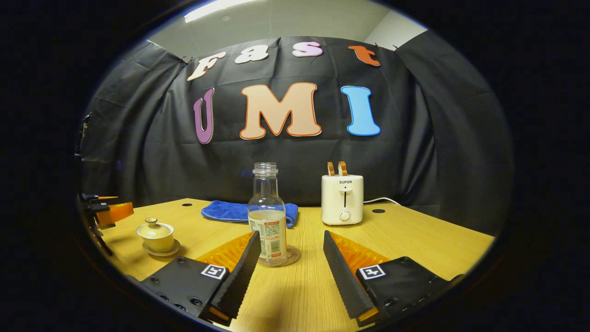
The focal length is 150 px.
Range to point column 269, row 269? [inches] Digits only.
Answer: 7.4
depth from camera for the paper label at column 267, row 216
[inches] Digits only.
Answer: 7.5
Let me know the depth of point column 198, row 192. [inches] Digits only.
Answer: 26.5
Figure out whether point column 213, row 178 or the white toaster at column 342, row 199 is nearer the camera.
Answer: white toaster at column 342, row 199
